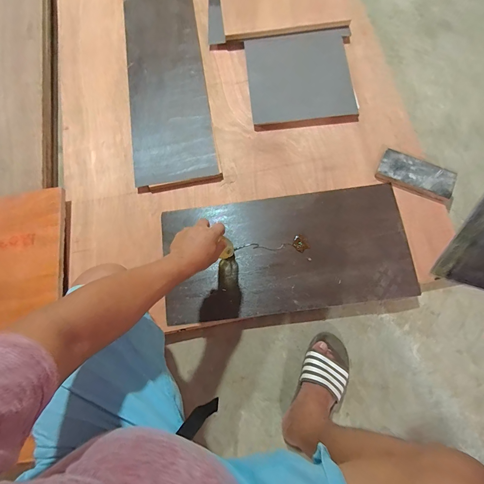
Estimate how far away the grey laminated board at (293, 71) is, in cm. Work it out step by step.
Edges: (248, 85), (350, 73)
Physical size ≈ 31.6 cm
Size in the image = √((350 - 248)² + (85 - 73)²) = 103 px
Focal length ≈ 290 px
Distance from the camera = focal length × physical size / size in the image = 290 × 31.6 / 103 = 89.0 cm
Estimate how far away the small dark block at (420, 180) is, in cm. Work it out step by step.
Edges: (379, 161), (453, 189)
Physical size ≈ 21.9 cm
Size in the image = √((453 - 379)² + (189 - 161)²) = 79 px
Distance from the camera = focal length × physical size / size in the image = 290 × 21.9 / 79 = 80.4 cm
